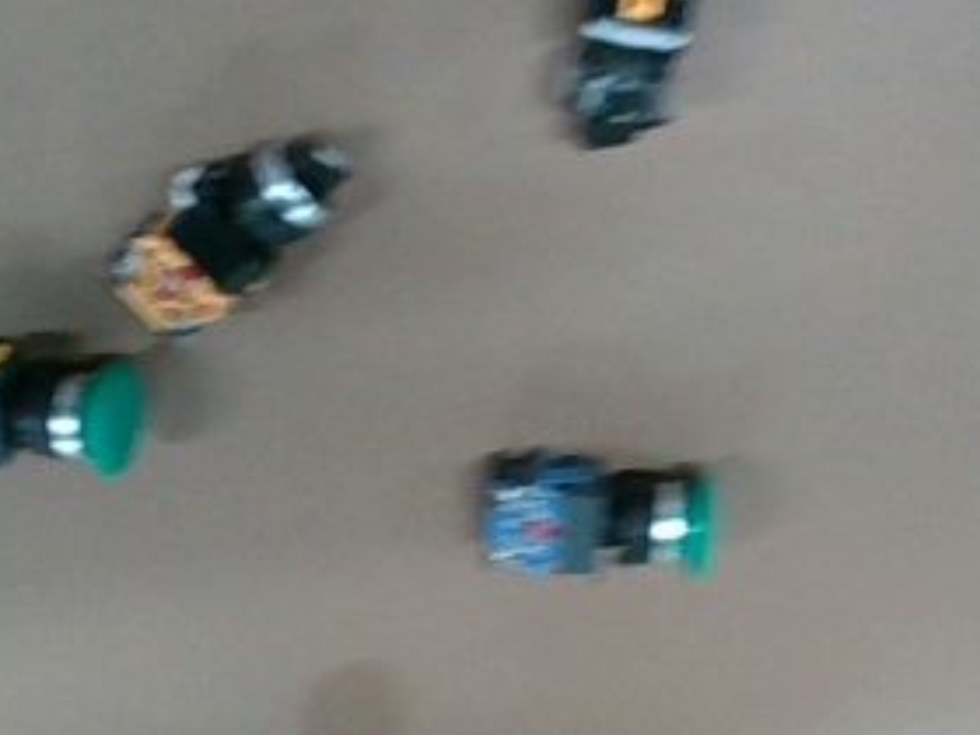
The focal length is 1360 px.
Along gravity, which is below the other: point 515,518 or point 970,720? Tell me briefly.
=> Point 970,720 is lower.
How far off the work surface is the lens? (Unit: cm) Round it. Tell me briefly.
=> It's 42 cm up.
